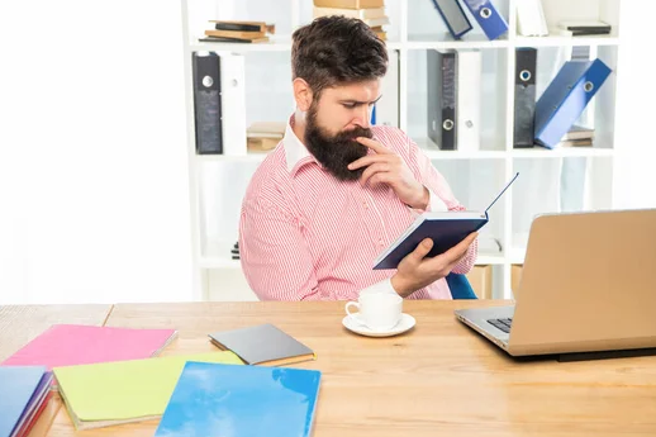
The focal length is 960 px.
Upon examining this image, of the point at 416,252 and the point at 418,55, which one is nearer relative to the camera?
the point at 416,252

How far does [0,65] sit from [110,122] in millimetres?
429

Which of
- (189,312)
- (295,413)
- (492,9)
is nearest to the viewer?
(295,413)

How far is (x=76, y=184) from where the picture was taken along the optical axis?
3.56 meters

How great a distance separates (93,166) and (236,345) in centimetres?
204

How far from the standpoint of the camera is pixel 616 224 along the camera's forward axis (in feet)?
5.03

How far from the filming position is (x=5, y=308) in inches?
78.0

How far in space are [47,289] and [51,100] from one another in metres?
0.70

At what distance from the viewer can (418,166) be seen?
8.50ft

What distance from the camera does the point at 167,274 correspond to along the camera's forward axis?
11.8 feet

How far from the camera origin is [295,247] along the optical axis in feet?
7.49

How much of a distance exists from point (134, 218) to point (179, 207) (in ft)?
0.58

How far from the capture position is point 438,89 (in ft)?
10.8

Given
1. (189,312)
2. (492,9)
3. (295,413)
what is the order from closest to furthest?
(295,413), (189,312), (492,9)

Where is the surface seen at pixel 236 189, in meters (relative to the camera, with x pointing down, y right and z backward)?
(-0.11, -0.36, -3.73)

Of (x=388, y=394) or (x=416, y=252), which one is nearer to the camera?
(x=388, y=394)

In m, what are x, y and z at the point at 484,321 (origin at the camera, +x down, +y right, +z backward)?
(0.19, 0.29, -1.78)

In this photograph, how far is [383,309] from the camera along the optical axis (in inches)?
69.2

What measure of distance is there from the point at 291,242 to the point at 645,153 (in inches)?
77.3

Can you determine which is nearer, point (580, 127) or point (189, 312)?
point (189, 312)

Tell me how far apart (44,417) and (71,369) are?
0.44 feet

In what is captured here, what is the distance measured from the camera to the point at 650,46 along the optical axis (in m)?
3.61

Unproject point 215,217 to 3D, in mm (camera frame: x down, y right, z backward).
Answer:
(-5, -439, -3755)
